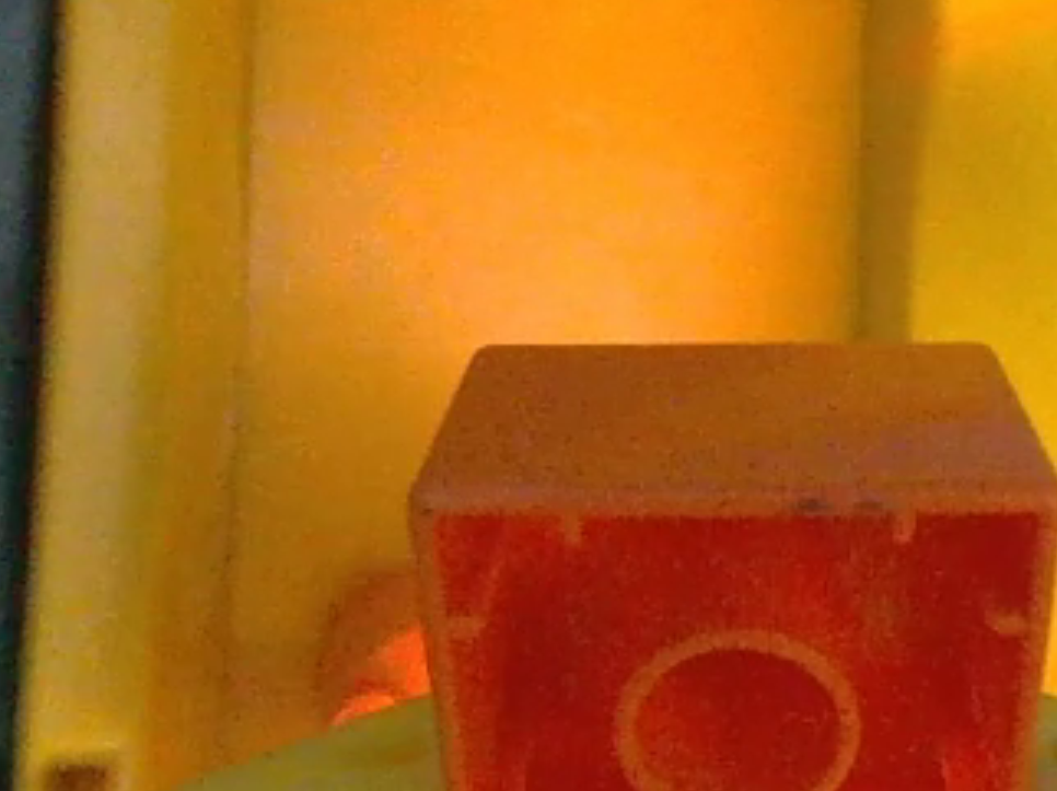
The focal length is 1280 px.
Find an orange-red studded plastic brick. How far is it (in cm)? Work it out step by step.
Pixel: (740, 579)
Edge pixels: (441, 712), (1032, 712)
Size in pixels = 1032 - 441 = 591 px
Physical size ≈ 3.0 cm
Depth = focal length · physical size / size in pixels = 1280 · 3.0 / 591 = 6.5 cm
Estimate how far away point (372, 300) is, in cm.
19.2
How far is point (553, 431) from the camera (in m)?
0.07
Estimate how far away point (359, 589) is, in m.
0.19
